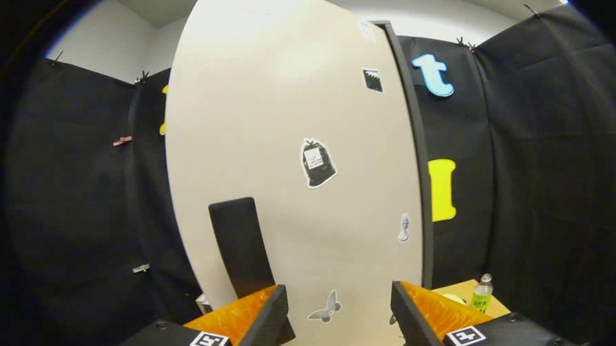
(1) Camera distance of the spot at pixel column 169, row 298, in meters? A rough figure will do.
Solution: about 0.75 m
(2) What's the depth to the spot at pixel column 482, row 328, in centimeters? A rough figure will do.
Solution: about 5 cm
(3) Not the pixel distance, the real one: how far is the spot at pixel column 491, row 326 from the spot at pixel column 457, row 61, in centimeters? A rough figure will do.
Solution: about 112 cm
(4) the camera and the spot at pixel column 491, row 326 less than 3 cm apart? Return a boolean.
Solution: false
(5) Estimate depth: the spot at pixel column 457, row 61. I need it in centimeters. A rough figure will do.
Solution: about 74 cm
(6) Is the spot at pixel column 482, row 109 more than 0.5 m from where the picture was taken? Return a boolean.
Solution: true
